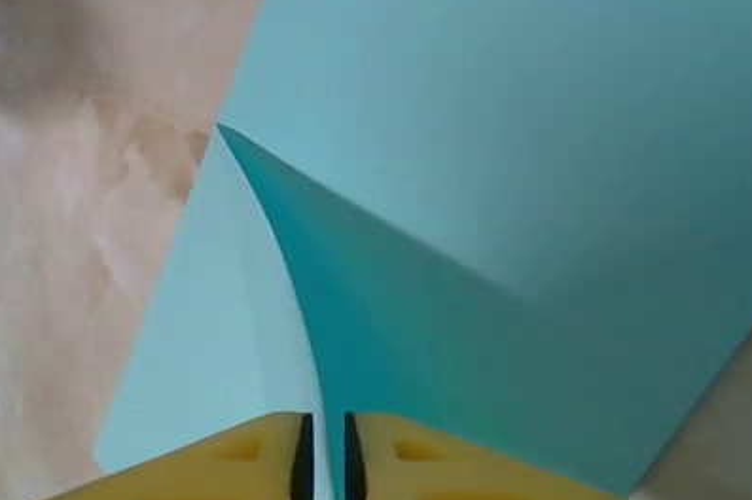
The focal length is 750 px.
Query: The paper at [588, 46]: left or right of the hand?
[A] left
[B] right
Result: [B] right
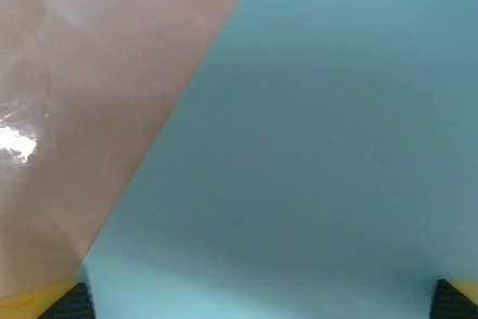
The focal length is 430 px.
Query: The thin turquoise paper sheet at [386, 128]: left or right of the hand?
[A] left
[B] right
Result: [B] right
